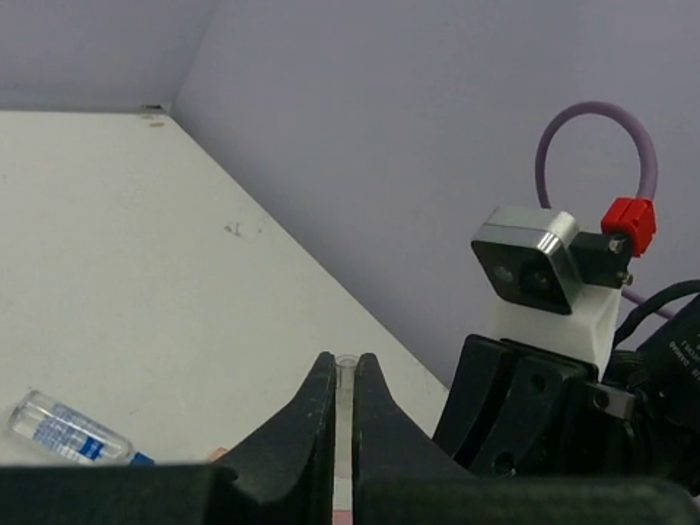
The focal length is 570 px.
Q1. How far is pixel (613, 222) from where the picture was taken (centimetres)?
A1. 22.2 centimetres

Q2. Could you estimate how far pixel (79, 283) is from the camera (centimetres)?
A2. 57.2 centimetres

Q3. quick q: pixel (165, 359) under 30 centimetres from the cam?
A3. No

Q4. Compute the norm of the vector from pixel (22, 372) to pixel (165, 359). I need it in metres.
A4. 0.126 metres

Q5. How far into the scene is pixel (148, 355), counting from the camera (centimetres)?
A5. 55.2 centimetres

